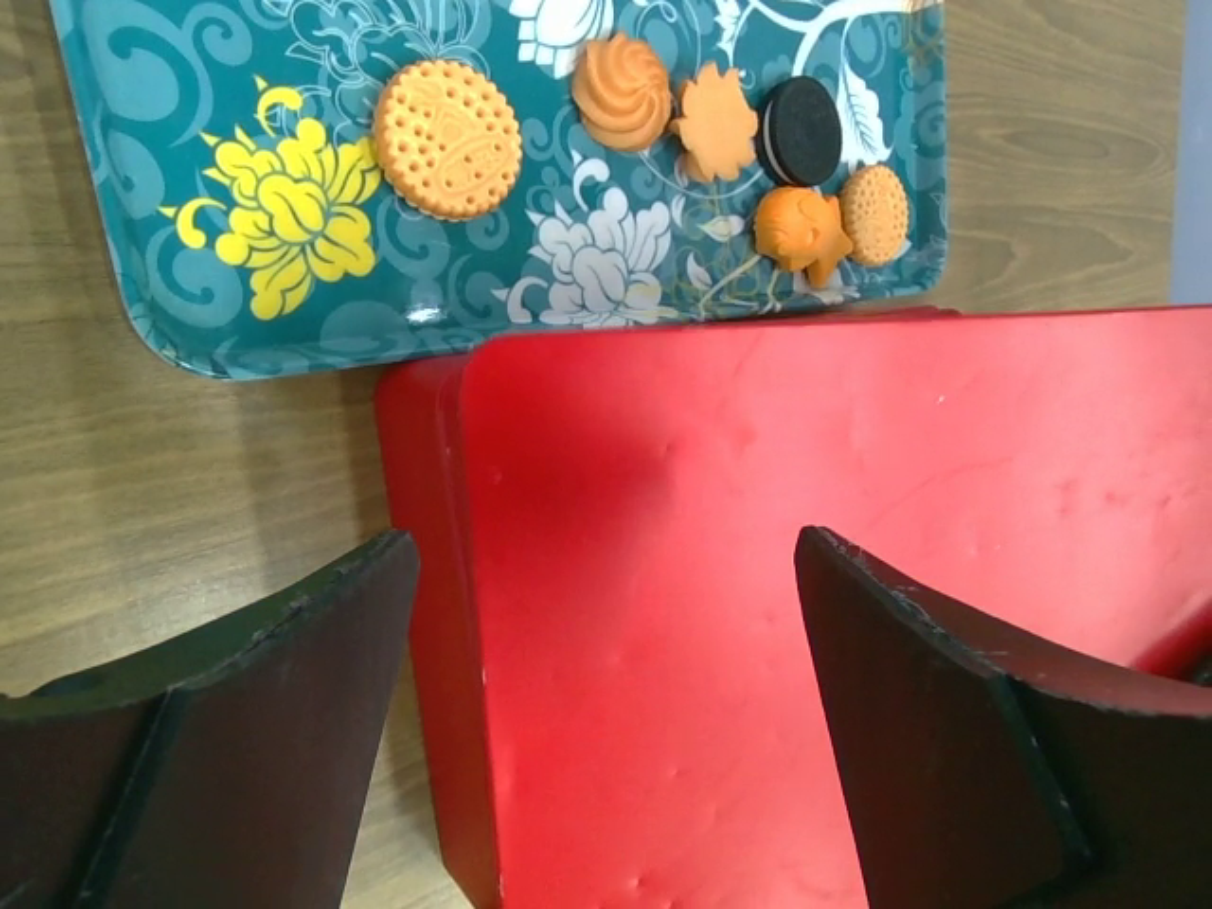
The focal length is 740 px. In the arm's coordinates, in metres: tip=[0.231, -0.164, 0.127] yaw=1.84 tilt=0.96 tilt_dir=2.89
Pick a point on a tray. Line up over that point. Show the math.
Tray: at (250, 279)
Spot straight below the gripper: (564, 536)
Offset right in the image ≈ -0.043 m
Offset up in the image ≈ 0.065 m
Image right, in the arm's axes = (cos(yaw), sin(yaw)) = (cos(1.84), sin(1.84)) = (-0.266, 0.964)
Image up, in the arm's axes = (-sin(yaw), cos(yaw)) = (-0.964, -0.266)
Move = offset right × image right + offset up × image up = -0.043 × (-0.266, 0.964) + 0.065 × (-0.964, -0.266) = (-0.051, -0.059) m
New position = tip + move = (0.231, -0.164) + (-0.051, -0.059) = (0.180, -0.223) m
Length of the move = √((-0.051)² + (-0.059)²) = 0.078 m
Lined up already (within 0.02 m)? 0.078 ≥ 0.02, so no
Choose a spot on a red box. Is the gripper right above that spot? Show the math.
Red box: at (603, 493)
Spot straight below the gripper: (564, 536)
Offset right in the image ≈ 0.009 m
Offset up in the image ≈ 0.009 m
Image right, in the arm's axes = (cos(yaw), sin(yaw)) = (cos(1.84), sin(1.84)) = (-0.266, 0.964)
Image up, in the arm's axes = (-sin(yaw), cos(yaw)) = (-0.964, -0.266)
Move = offset right × image right + offset up × image up = 0.009 × (-0.266, 0.964) + 0.009 × (-0.964, -0.266) = (-0.011, 0.006) m
New position = tip + move = (0.231, -0.164) + (-0.011, 0.006) = (0.220, -0.158) m
Length of the move = √((-0.011)² + 0.006²) = 0.013 m
Lined up (within 0.02 m)? 0.013 < 0.02, so yes
